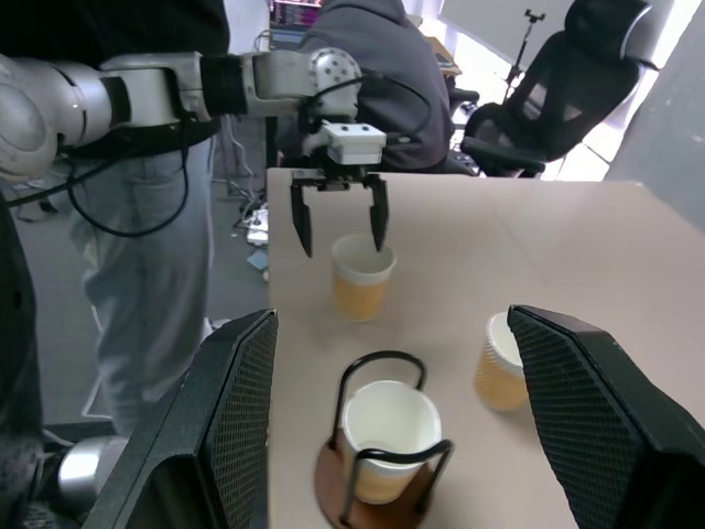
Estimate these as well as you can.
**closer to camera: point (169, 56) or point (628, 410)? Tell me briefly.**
Looking at point (169, 56) and point (628, 410), the camera sits closer to point (628, 410).

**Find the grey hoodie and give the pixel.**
(369, 50)

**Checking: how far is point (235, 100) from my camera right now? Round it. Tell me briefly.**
Looking through the camera, point (235, 100) is about 0.42 m away.

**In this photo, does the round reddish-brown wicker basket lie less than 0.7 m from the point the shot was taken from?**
The camera can't see the round reddish-brown wicker basket from here.

